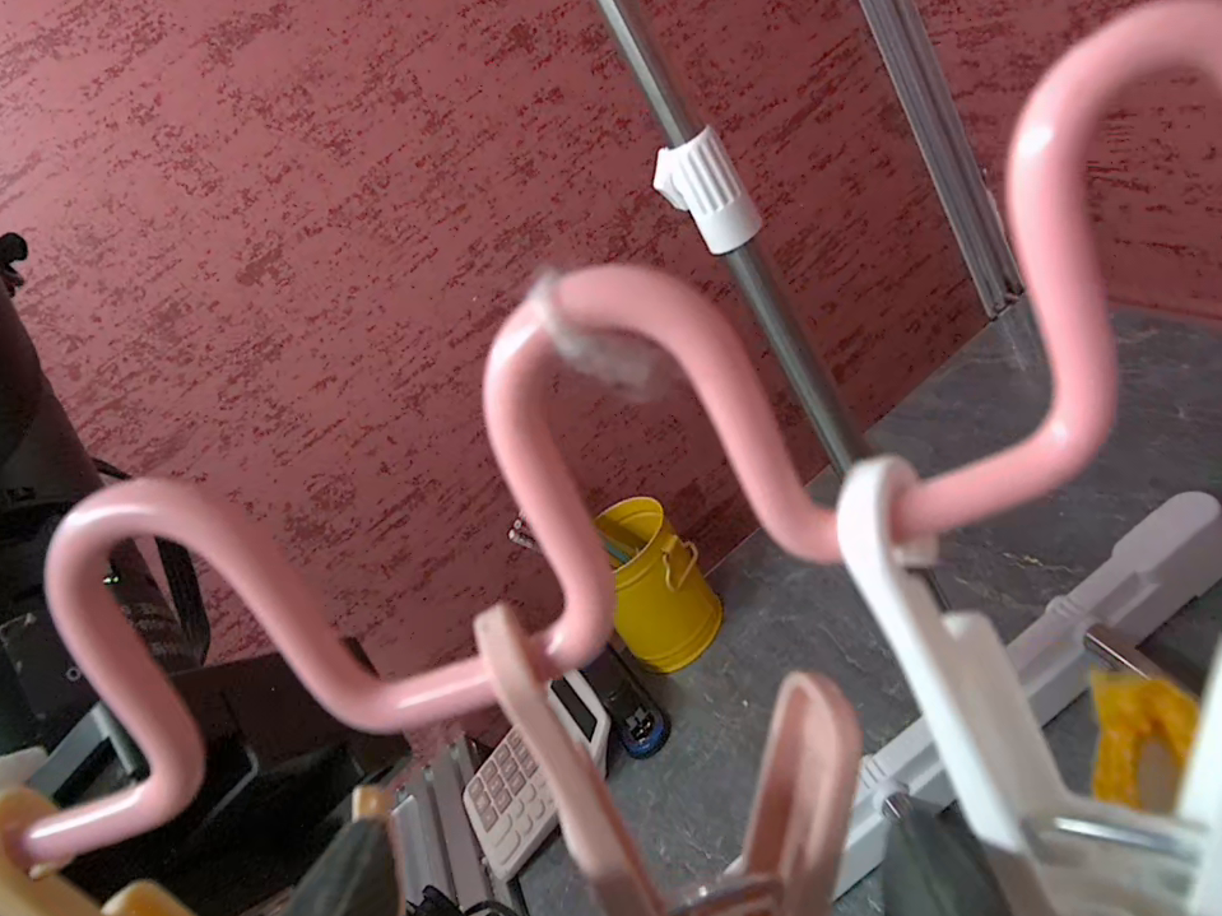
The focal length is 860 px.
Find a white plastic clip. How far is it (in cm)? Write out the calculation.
Pixel: (696, 180)
Endpoints: (678, 146), (734, 249)
Apparent size = sqrt((734 - 678)^2 + (249 - 146)^2) = 117 px
Real size: about 5.1 cm
Distance from the camera = focal length * real size / apparent size = 860 * 5.1 / 117 = 37.5 cm
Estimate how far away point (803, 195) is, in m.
0.871
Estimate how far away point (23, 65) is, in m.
0.621
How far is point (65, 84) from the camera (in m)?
0.632
